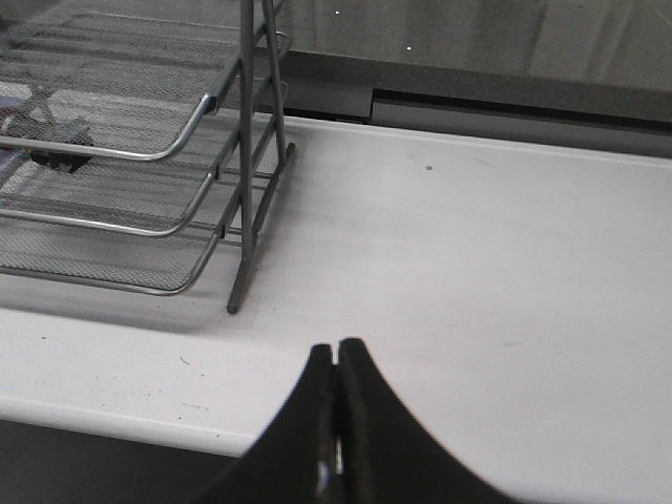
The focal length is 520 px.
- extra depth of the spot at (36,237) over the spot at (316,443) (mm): 433
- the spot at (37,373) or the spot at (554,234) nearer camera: spot at (37,373)
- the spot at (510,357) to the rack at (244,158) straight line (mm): 280
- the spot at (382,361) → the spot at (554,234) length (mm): 263
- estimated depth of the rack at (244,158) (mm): 436
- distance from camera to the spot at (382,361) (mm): 426
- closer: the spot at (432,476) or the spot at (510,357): spot at (432,476)
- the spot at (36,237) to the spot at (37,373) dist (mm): 161
